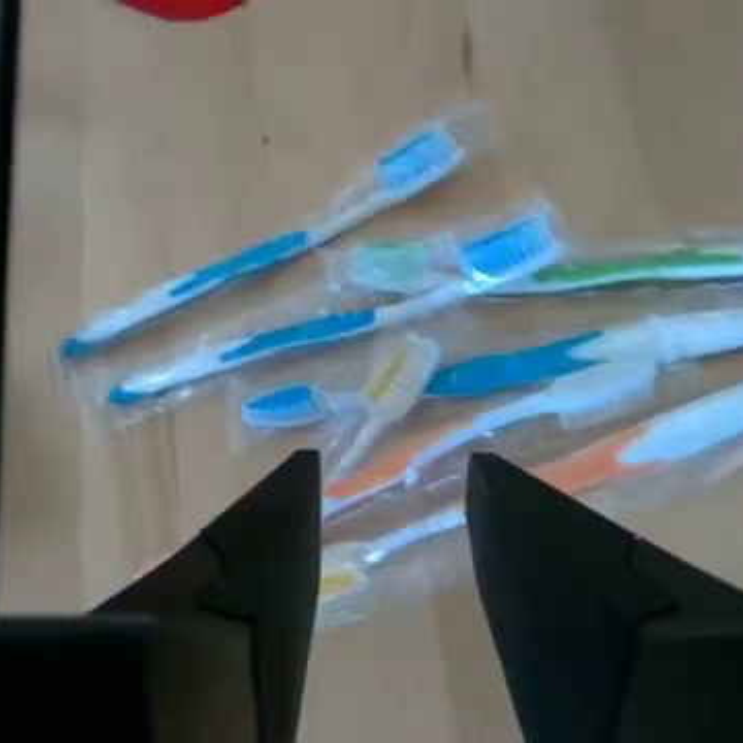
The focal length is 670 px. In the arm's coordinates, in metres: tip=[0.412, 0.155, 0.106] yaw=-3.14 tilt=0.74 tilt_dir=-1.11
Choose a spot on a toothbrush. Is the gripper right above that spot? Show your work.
Toothbrush: at (438, 147)
Where the gripper would land: (510, 524)
Gap right in the image ≈ -0.014 m
Gap up in the image ≈ 0.130 m
Image right, in the arm's axes = (cos(yaw), sin(yaw)) = (cos(-3.14), sin(-3.14)) = (-1.000, -0.002)
Image up, in the arm's axes = (-sin(yaw), cos(yaw)) = (0.002, -1.000)
Move = gap right · image right + gap up · image up = -0.014 · (-1.000, -0.002) + 0.130 · (0.002, -1.000) = (0.014, -0.130) m
Goal = tip + move = (0.412, 0.155) + (0.014, -0.130) = (0.426, 0.025) m
Distance to move = √(0.014² + (-0.130)²) = 0.131 m
Lined up (within 0.02 m)? 0.131 ≥ 0.02, so no
